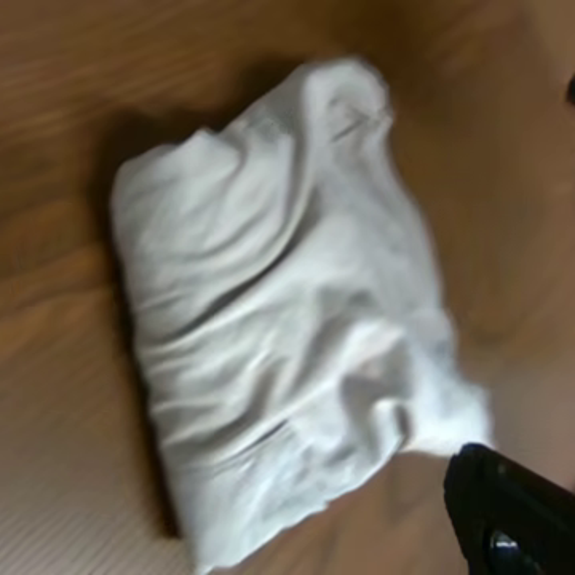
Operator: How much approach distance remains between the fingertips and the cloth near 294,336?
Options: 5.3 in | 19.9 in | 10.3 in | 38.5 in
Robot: 5.3 in
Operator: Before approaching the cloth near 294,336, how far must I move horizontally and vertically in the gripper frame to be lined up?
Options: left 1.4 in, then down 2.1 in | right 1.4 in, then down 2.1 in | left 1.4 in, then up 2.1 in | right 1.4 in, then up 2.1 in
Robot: right 1.4 in, then down 2.1 in
